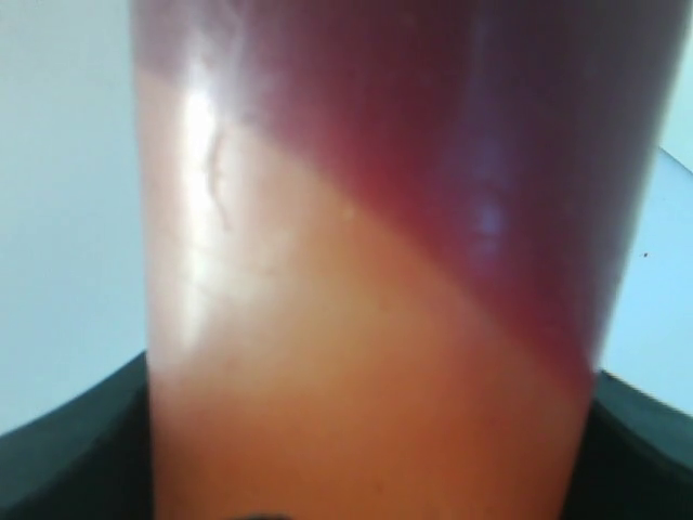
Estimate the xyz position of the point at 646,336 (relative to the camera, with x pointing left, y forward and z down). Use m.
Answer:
(-0.180, 0.321, 0.060)

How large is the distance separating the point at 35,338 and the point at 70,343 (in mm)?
16

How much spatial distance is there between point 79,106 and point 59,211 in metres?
0.052

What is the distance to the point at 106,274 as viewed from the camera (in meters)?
0.269

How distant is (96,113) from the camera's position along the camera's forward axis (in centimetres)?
26.6

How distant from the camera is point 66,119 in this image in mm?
263

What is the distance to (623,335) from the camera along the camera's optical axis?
31.8 centimetres

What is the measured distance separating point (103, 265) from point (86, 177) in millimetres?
45

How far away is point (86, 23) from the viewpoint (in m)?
0.263

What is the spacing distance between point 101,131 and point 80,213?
4.2 centimetres

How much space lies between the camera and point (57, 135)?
26.2cm

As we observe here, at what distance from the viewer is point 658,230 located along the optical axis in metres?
0.323

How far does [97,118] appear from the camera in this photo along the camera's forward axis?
0.266 metres

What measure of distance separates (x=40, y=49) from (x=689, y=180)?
369mm

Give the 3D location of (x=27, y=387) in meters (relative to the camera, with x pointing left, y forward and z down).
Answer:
(0.153, 0.260, 0.073)

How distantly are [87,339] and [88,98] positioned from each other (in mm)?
119

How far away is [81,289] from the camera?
0.872 ft

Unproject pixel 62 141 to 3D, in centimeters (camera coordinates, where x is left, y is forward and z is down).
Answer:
(13.8, 26.3, -4.6)
